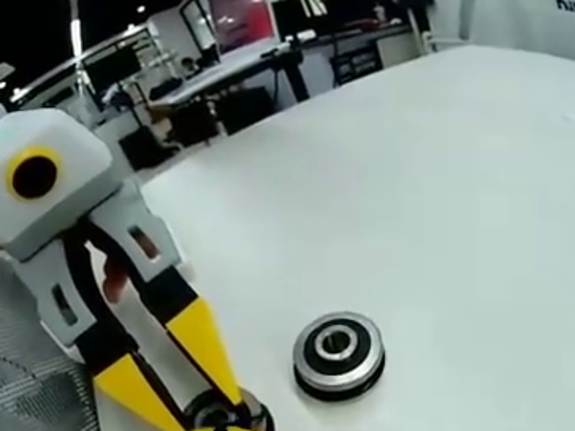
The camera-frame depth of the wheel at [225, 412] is 126 millimeters.
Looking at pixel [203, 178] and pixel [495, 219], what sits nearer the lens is pixel [495, 219].
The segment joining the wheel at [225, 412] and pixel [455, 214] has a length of 194 millimeters.
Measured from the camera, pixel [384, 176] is 289 millimeters away.
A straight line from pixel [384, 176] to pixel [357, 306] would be 144 millimeters long.
